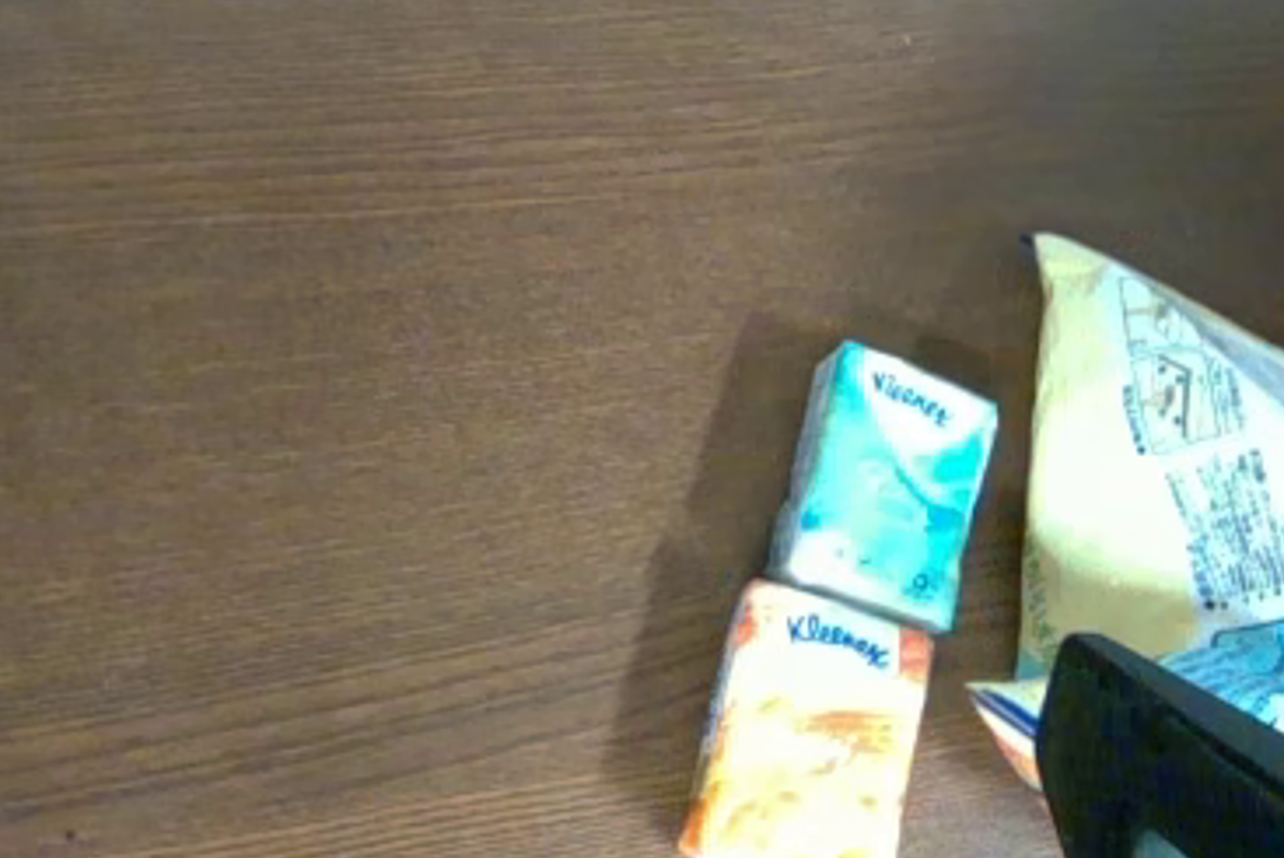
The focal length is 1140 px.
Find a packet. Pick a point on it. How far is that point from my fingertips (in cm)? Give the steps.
Where the fingertips would meet: pixel (480, 707), depth ≈ 9.5 cm
Packet: pixel (823, 670), depth ≈ 31.3 cm
Forward = object depth - fingertip depth = 31.3 - 9.5 = 21.8 cm
Right of the fingertips ≈ 9.3 cm
Down from the fingertips ≈ 6.7 cm
Distance = √(forward² + right² + down²) = √(21.8² + 9.3² + 6.7²) = 24.6 cm
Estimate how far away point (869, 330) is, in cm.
38.2
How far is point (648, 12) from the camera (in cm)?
41.6
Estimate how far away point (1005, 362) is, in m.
0.38
